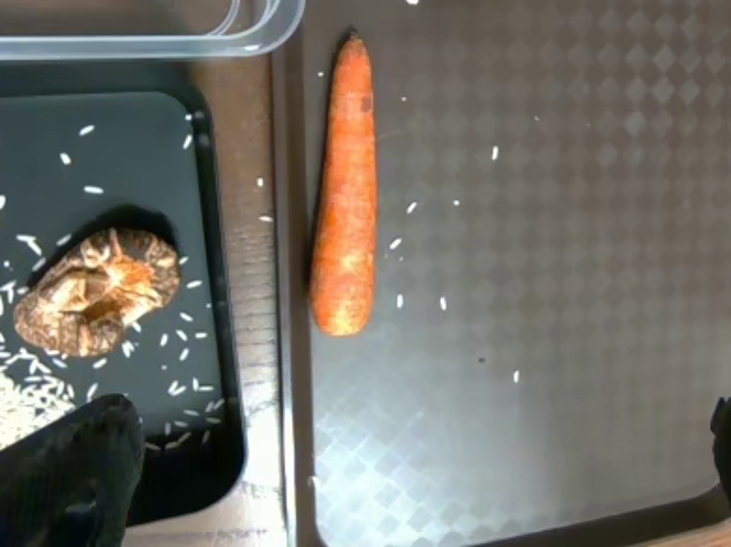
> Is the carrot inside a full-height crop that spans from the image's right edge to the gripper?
No
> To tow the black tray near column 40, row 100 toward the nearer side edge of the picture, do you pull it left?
Yes
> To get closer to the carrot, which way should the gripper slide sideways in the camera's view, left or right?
Left
